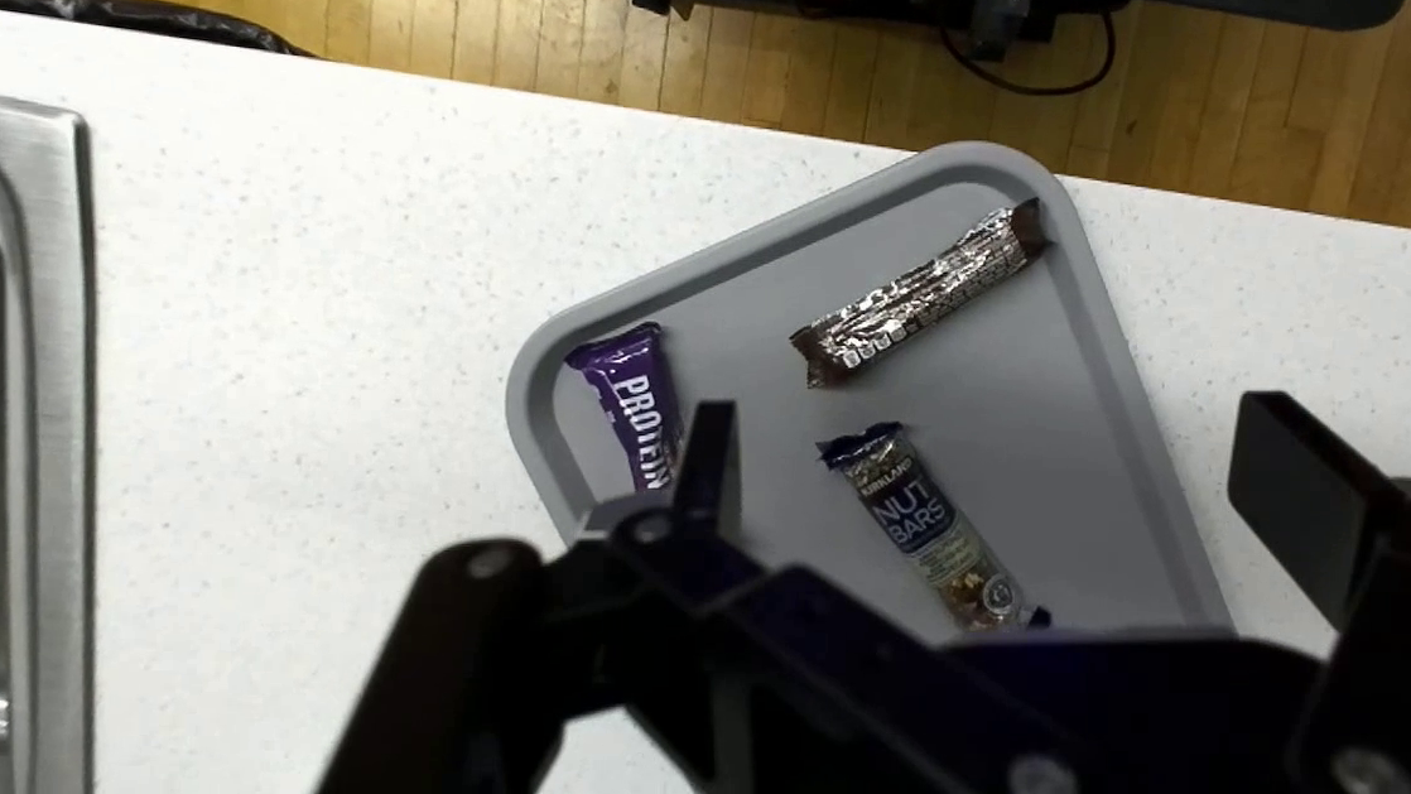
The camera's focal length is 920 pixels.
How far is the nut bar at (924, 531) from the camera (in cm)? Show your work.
Physical size ~ 3.6 cm
Opposite edges: (901, 550), (955, 507)
Apparent size = sqrt((955 - 901)**2 + (550 - 507)**2) = 69 px
Depth = focal length * physical size / apparent size = 920 * 3.6 / 69 = 48.0 cm
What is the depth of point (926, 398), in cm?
48.1
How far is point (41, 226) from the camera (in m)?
0.464
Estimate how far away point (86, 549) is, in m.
0.499
